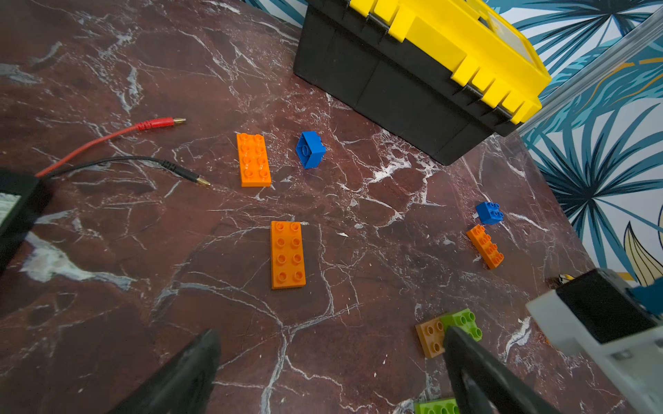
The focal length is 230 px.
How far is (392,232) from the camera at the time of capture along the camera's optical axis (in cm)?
31.9

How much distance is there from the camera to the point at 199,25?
1.132ft

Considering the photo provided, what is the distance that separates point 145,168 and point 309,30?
0.877 ft

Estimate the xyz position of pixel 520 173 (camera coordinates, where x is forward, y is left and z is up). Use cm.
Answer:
(58.4, -47.9, 7.7)

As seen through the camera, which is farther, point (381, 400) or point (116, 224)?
point (381, 400)

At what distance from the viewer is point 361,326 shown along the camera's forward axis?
0.243 meters

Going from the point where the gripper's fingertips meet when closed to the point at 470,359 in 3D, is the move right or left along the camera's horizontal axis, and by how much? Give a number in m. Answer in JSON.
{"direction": "right", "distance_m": 0.047}

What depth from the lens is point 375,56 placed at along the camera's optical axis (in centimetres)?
32.9

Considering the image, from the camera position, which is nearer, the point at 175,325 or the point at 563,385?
the point at 175,325

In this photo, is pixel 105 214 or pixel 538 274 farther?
pixel 538 274

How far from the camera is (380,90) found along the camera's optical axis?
366 mm

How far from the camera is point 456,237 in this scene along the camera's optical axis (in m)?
0.370

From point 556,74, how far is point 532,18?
8.27 inches

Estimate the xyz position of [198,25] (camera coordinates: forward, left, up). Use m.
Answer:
(0.344, 0.196, 0.253)

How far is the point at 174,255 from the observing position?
0.203m

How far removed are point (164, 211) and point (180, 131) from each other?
92mm

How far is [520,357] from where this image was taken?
0.314 meters

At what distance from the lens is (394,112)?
388mm

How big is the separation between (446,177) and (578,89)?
0.552 m

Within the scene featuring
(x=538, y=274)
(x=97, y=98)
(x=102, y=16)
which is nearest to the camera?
(x=97, y=98)

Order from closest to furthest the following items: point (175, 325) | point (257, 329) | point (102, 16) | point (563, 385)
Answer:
1. point (175, 325)
2. point (257, 329)
3. point (102, 16)
4. point (563, 385)

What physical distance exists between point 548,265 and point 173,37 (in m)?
0.723

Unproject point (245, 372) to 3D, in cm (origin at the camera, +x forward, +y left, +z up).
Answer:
(18.7, 6.8, -12.6)

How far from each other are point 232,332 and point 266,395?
53 mm

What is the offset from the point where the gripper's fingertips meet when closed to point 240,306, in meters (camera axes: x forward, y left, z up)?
(0.111, 0.080, -0.033)

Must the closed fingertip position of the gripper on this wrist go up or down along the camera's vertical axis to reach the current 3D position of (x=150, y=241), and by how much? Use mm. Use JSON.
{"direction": "up", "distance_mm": 22}

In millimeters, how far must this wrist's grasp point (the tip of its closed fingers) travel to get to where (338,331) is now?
151
